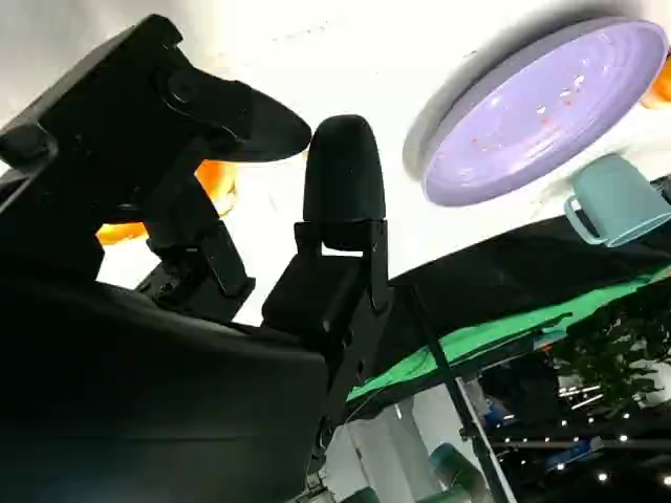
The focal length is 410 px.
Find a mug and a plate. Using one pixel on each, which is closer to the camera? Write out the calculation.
Mug: pixel (619, 199), depth: about 47.2 cm
Plate: pixel (545, 110), depth: about 35.4 cm
Compare the depths: 35.4 < 47.2
Closer to the camera: plate
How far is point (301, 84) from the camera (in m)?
0.239
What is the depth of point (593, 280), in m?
0.765
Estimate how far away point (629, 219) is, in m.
0.464
